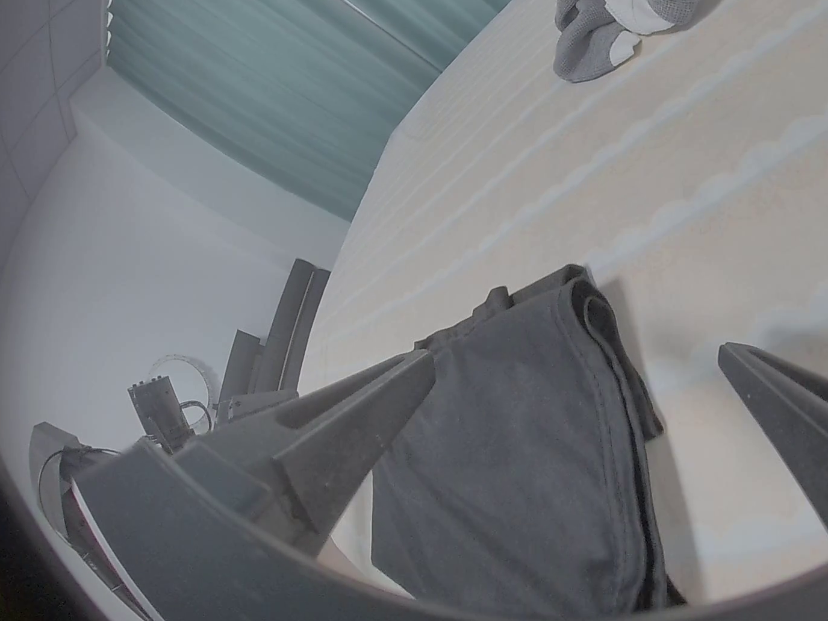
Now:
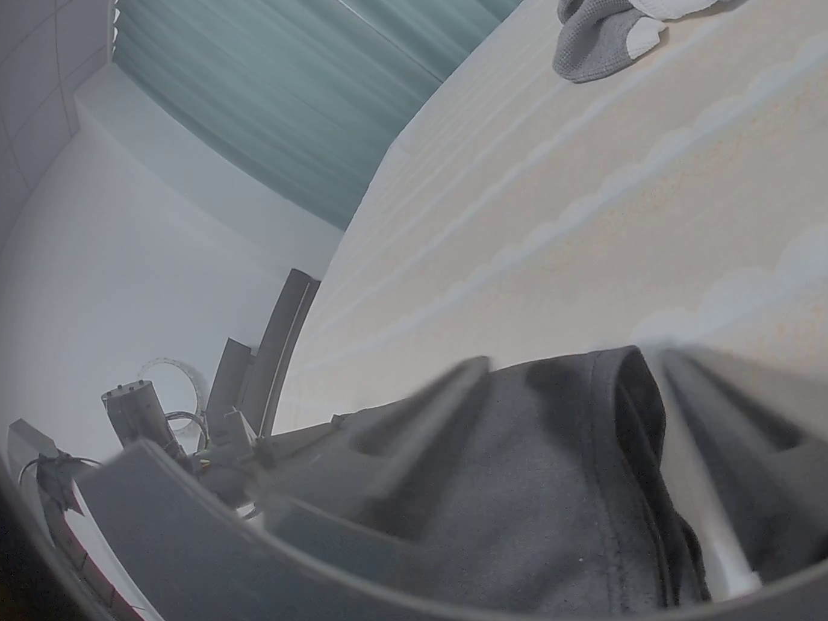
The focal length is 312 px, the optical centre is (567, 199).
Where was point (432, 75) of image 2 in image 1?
[430, 65]
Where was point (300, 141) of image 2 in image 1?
[301, 133]
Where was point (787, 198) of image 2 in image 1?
[700, 160]
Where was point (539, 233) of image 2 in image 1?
[550, 193]
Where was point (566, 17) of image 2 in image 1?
[563, 26]
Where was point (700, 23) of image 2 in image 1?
[664, 38]
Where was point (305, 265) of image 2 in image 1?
[310, 255]
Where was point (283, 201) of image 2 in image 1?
[285, 193]
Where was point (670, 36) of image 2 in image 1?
[642, 48]
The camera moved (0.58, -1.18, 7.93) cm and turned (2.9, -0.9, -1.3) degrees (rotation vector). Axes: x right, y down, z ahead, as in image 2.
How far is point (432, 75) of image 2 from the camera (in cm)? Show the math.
Match in image 1: (430, 65)
Lens distortion: too large to triangulate
Estimated depth ~ 141.6 cm
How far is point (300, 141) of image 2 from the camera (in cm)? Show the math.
Match in image 1: (301, 133)
Lens distortion: too large to triangulate
Estimated depth ~ 157.1 cm
